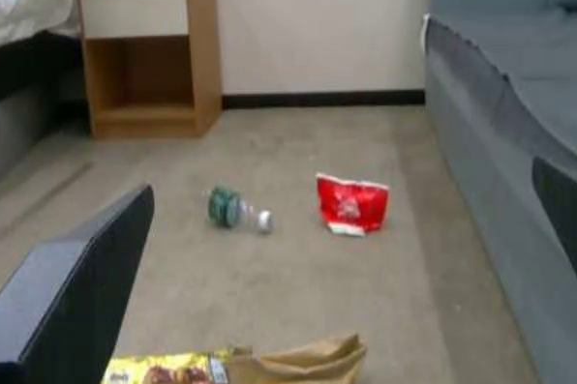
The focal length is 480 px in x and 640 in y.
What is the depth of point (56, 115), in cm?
183.0
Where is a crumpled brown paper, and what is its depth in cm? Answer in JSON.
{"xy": [296, 383], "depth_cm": 63.2}
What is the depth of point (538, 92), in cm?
64.9
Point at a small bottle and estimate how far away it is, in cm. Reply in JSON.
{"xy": [238, 212], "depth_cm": 108.3}
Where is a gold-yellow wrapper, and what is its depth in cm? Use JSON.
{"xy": [161, 377], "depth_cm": 67.6}
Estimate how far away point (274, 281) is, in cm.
90.6
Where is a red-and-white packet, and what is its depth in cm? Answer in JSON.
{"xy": [352, 203], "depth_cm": 105.2}
